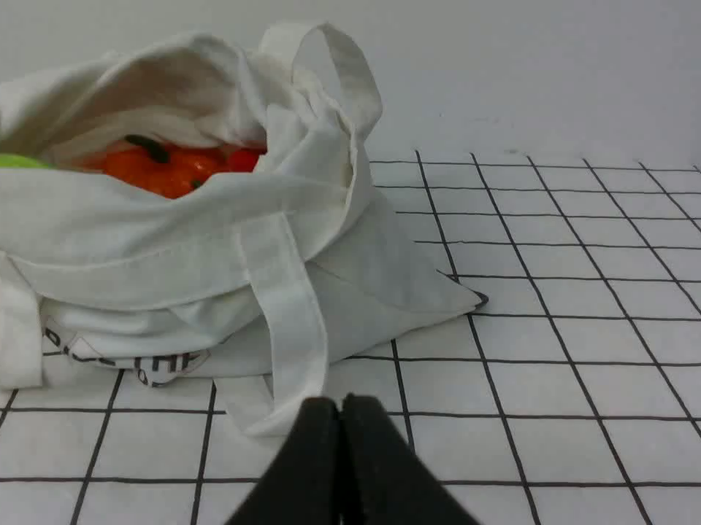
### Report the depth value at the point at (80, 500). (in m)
Estimated at 0.270 meters.

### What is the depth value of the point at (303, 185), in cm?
27.5 centimeters, roughly.

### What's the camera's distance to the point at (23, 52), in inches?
Around 20.1 inches.

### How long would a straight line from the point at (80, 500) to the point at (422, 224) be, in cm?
30.6 centimeters or so.

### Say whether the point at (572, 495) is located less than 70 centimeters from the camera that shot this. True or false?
True

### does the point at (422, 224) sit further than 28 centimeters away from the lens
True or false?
True

